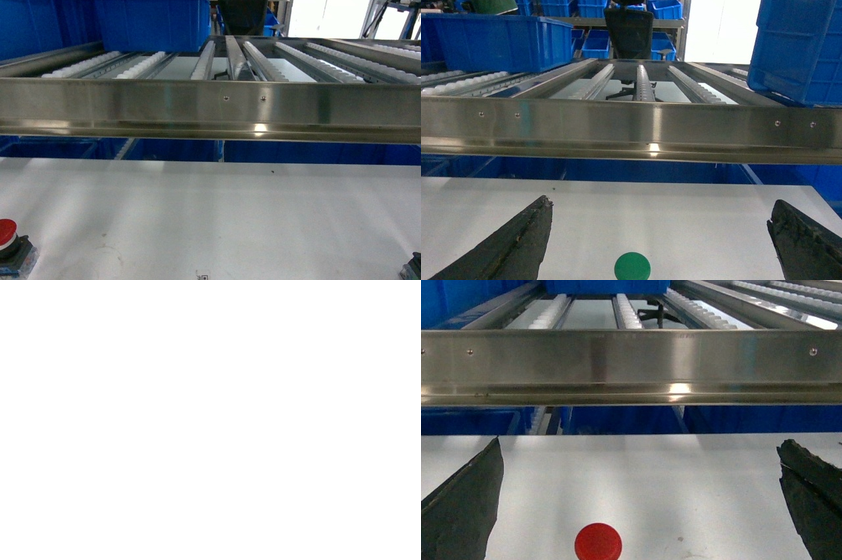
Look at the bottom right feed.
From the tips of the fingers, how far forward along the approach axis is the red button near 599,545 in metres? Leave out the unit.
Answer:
0.09
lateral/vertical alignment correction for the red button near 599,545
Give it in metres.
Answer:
left by 0.02, then down by 0.18
